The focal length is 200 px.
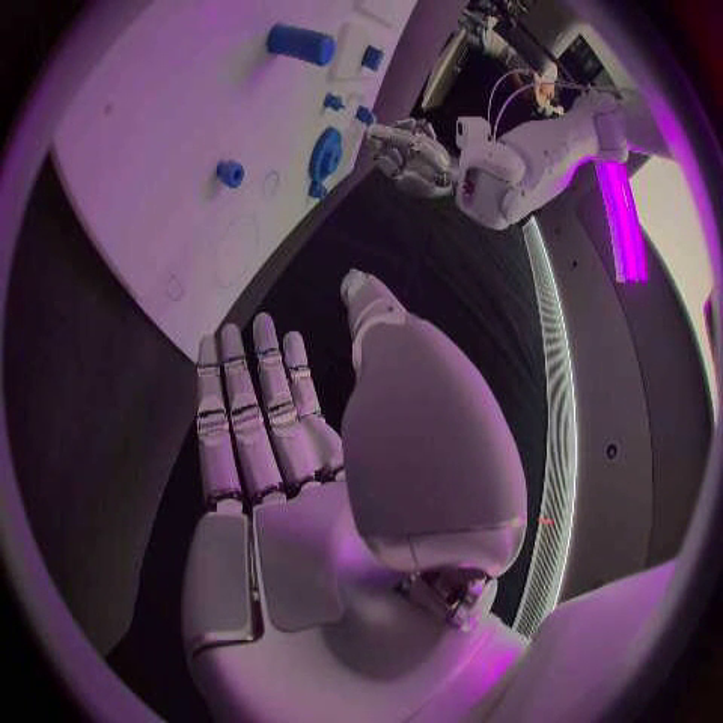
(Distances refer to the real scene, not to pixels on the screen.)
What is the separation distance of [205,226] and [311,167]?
15.1cm

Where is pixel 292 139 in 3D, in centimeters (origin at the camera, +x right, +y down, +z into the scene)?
(-5.9, -16.7, 14.1)

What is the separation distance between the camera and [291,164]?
0.165 m

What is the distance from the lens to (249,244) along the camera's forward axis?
0.179 metres

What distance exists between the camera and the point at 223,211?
4.72 inches

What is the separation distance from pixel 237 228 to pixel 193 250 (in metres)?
0.050

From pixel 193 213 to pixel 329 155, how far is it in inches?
7.08

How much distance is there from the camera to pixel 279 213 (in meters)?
0.201

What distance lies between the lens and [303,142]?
0.516ft

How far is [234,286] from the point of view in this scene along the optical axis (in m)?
0.191

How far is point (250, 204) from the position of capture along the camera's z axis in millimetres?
146

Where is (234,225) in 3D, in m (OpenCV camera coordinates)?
(-0.105, -0.094, 0.141)

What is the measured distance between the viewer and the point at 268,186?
0.155m

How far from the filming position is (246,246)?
0.578 ft

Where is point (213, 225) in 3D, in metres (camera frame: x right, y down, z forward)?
(-0.107, -0.082, 0.117)
